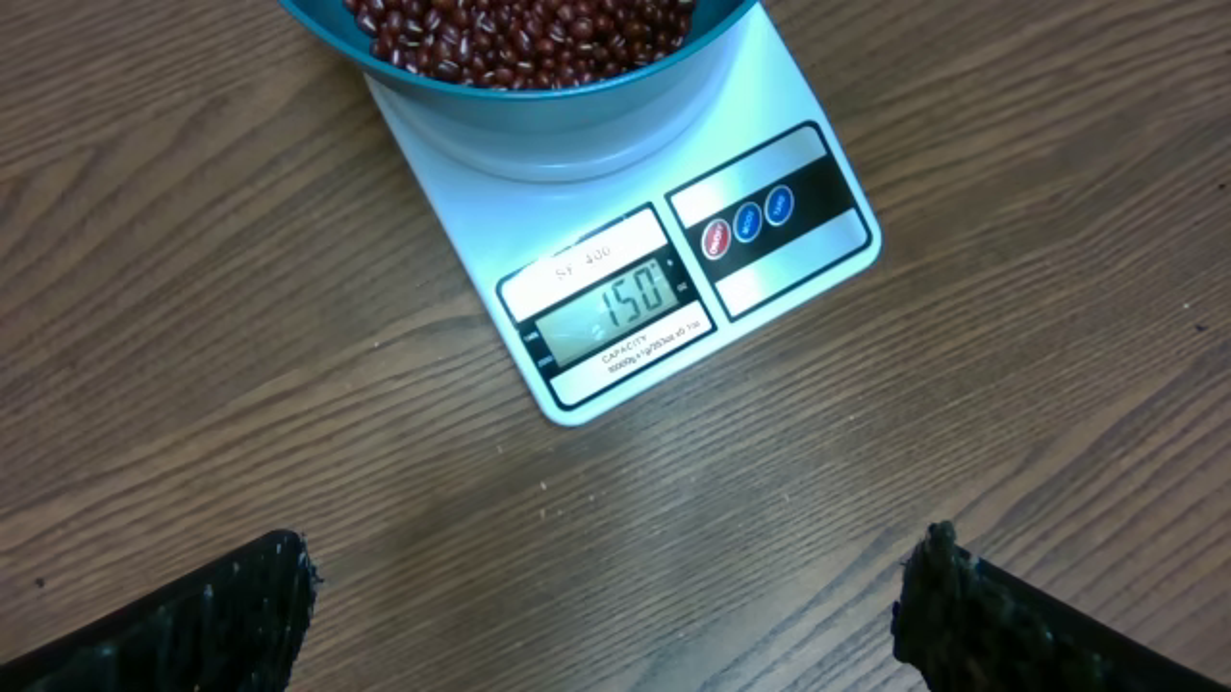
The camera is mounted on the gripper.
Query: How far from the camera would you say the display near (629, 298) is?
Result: 24 centimetres.
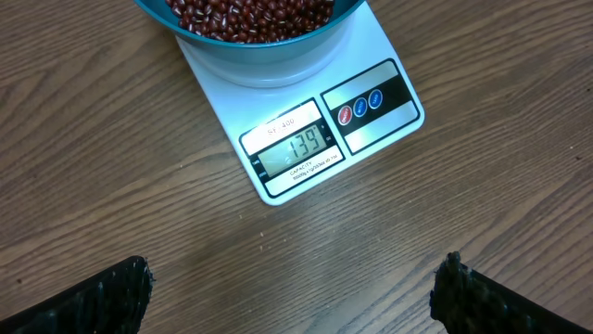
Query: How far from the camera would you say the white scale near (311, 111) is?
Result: 24 centimetres.
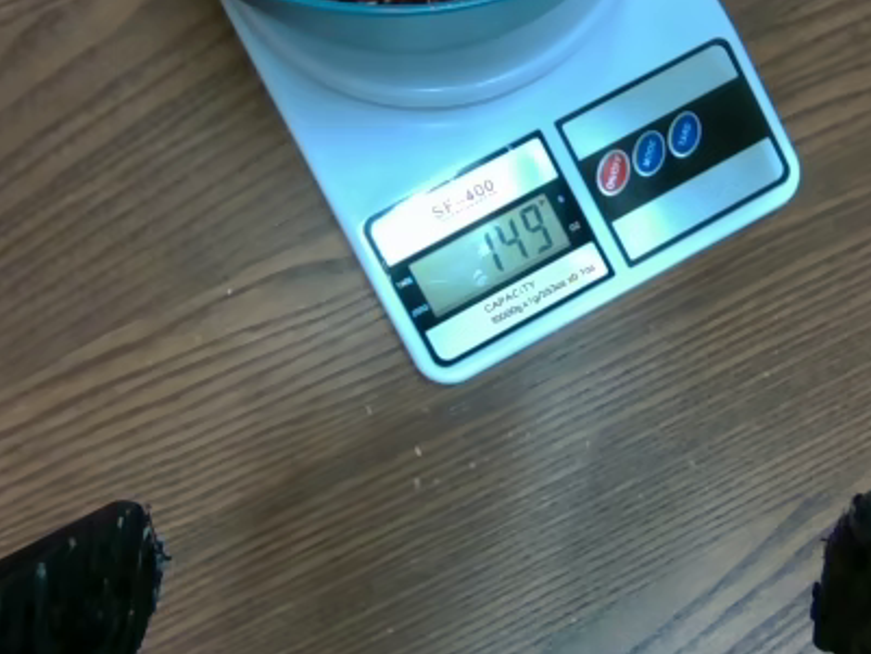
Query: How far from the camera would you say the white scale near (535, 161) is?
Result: 24 centimetres.
